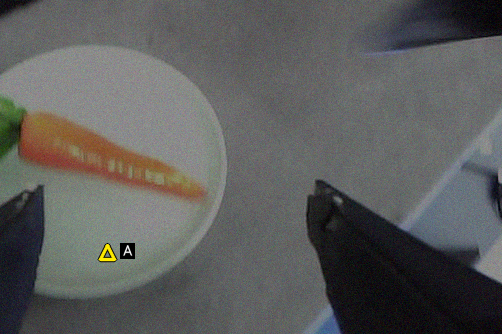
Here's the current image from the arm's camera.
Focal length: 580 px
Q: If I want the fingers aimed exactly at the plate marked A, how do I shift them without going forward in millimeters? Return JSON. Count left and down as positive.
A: {"left_mm": 50, "down_mm": 179}
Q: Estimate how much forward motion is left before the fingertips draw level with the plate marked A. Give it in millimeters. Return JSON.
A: {"estimate_mm": 223}
